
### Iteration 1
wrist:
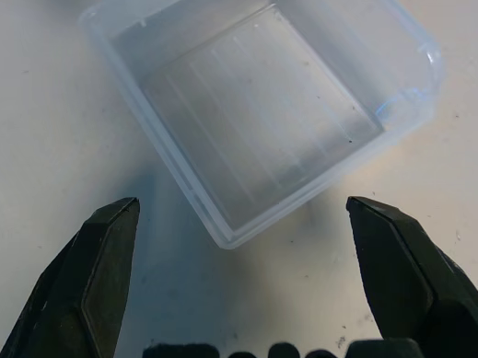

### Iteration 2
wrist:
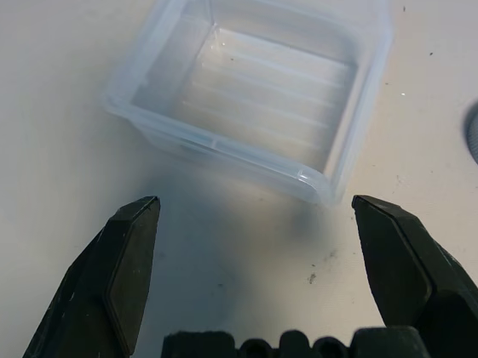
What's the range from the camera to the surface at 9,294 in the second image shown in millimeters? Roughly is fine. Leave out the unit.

146

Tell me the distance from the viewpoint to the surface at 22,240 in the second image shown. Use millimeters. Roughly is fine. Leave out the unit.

155

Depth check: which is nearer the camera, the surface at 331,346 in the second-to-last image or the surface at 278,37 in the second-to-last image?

surface at 331,346 in the second-to-last image

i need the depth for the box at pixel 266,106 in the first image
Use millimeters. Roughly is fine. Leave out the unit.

161

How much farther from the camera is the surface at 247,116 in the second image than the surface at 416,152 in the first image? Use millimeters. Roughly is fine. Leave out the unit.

25

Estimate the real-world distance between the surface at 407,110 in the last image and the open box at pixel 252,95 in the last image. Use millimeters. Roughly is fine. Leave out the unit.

80

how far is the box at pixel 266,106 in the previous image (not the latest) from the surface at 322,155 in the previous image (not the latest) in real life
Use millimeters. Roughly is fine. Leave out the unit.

32

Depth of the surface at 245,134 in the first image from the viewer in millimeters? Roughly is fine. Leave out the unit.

156

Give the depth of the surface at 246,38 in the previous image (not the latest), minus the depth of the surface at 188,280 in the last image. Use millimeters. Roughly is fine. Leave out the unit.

24

